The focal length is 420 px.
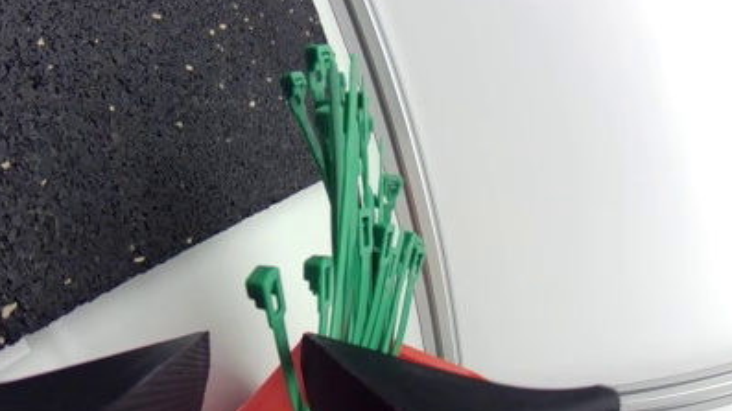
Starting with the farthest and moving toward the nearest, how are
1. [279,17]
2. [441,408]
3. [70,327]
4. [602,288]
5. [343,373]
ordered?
[602,288] > [279,17] > [70,327] > [343,373] > [441,408]

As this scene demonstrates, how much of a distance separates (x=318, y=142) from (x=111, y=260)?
8.5cm

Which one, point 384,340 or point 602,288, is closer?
point 384,340

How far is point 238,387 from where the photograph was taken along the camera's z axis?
195 millimetres

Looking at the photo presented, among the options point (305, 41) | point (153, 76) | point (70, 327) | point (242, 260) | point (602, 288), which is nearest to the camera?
point (70, 327)

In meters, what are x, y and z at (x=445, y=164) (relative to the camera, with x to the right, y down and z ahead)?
(0.093, -0.047, 0.480)

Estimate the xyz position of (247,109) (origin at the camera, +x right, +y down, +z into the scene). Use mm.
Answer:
(-64, -54, 224)

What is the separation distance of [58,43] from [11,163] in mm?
53

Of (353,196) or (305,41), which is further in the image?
(305,41)

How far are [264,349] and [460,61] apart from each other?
365 mm

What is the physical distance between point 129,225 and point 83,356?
0.054 m

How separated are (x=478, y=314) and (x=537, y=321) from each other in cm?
7.9

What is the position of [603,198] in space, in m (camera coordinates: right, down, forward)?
(0.277, -0.012, 0.426)

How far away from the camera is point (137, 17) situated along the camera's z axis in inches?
6.18

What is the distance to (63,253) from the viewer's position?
0.112m

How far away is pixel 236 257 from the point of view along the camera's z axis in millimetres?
212

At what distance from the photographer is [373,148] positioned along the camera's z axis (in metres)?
0.436

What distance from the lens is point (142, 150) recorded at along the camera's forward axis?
152mm

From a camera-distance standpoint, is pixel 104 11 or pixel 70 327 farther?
pixel 104 11

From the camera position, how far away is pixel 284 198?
0.796 feet

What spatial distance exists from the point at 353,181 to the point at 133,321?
4.17 inches

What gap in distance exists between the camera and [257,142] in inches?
8.89

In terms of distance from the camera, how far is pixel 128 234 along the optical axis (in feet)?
0.453
